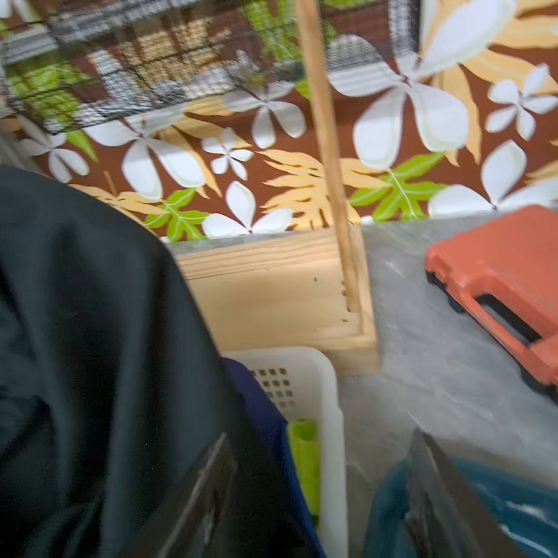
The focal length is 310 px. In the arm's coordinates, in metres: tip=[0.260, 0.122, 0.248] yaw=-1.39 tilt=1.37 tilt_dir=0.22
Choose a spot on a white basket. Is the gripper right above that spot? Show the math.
White basket: at (329, 396)
Going straight down, the gripper lands: below the picture
Error right in the picture ≈ -0.019 m
Error up in the picture ≈ 0.102 m
Picture right, in the arm's axes = (cos(yaw), sin(yaw)) = (cos(-1.39), sin(-1.39)) = (0.180, -0.984)
Picture up, in the arm's axes = (-sin(yaw), cos(yaw)) = (0.984, 0.180)
Move = error right * picture right + error up * picture up = -0.019 * (0.180, -0.984) + 0.102 * (0.984, 0.180) = (0.097, 0.037) m
Goal = tip + move = (0.260, 0.122) + (0.097, 0.037) = (0.357, 0.159) m
Length of the move = sqrt(0.097^2 + 0.037^2) = 0.104 m
Lined up (within 0.02 m)? 0.104 >= 0.02, so no
